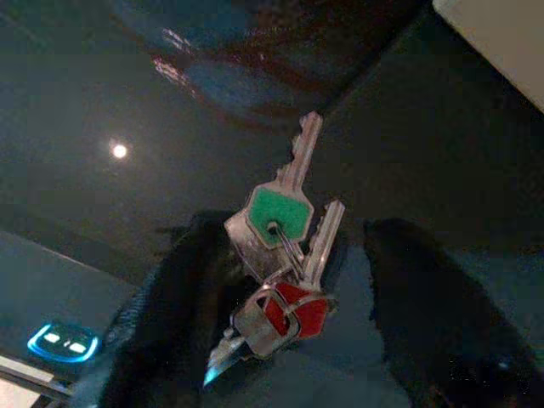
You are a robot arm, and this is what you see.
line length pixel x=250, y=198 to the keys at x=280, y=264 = 2.2 cm
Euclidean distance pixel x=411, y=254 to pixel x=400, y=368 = 2.5 cm
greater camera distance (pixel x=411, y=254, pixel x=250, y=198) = pixel x=250, y=198
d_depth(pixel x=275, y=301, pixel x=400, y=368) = 2.8 cm
